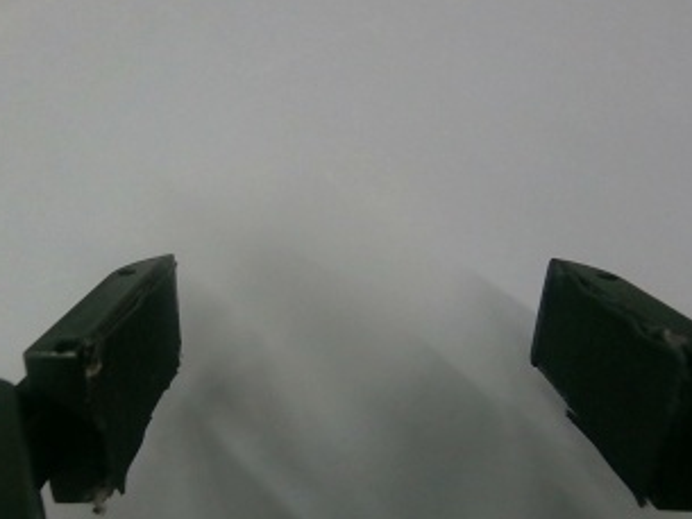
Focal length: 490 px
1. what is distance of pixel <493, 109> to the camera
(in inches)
8
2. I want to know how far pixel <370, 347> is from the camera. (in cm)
13
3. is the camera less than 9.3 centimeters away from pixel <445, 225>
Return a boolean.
False
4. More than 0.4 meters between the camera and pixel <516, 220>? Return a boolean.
False
